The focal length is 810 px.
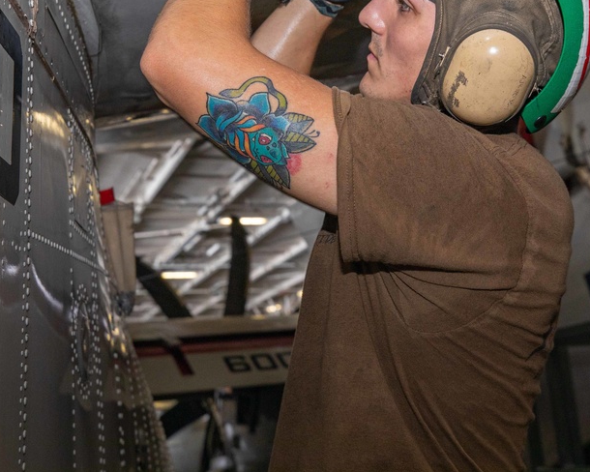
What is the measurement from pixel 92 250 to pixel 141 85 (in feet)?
3.85

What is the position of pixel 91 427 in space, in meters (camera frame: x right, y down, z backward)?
(-0.56, 0.53, -2.26)

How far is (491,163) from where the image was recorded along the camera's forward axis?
140cm

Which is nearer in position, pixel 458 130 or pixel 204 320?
pixel 458 130

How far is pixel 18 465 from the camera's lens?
1.62 m

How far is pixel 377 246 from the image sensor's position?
1317mm

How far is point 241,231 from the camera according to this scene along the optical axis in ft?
28.5

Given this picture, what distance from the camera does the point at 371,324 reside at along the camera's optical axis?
5.03 feet

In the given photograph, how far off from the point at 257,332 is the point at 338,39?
16.4 feet

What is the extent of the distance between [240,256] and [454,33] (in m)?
7.01

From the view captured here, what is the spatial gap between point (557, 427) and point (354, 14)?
14.5 feet

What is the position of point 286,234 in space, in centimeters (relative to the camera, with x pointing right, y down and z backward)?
(-18, -4, -1756)

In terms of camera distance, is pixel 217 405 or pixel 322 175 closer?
pixel 322 175

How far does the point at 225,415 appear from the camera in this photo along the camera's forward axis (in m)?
10.6

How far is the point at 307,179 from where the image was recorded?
4.41 ft

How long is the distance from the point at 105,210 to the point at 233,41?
2591 mm

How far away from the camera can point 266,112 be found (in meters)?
1.35

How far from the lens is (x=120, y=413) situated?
273cm

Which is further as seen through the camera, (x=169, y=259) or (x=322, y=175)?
(x=169, y=259)

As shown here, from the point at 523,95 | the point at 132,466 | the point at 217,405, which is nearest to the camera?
the point at 523,95

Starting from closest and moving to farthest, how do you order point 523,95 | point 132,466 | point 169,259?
point 523,95 → point 132,466 → point 169,259

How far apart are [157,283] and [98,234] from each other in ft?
18.5

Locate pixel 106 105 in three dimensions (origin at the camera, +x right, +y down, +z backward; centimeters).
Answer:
(-89, -61, -375)
